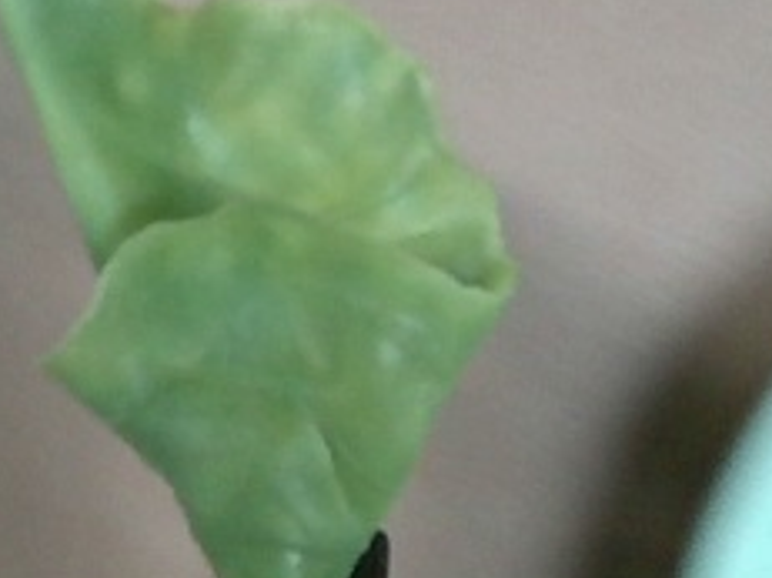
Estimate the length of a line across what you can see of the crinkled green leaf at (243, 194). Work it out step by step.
Real span ~ 4.6 cm
Endpoints: (83, 316), (413, 65)
Span in the image = sqrt((413 - 83)**2 + (316 - 65)**2) = 415 px
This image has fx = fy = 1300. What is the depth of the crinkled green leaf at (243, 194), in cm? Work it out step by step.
Depth = focal length * real span / span in the image = 1300 * 4.6 / 415 = 14.4 cm
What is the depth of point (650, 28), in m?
0.23
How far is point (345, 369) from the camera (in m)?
0.14
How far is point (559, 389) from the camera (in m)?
0.23
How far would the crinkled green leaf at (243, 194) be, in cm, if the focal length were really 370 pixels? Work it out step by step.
Depth = focal length * real span / span in the image = 370 * 4.6 / 415 = 4.1 cm
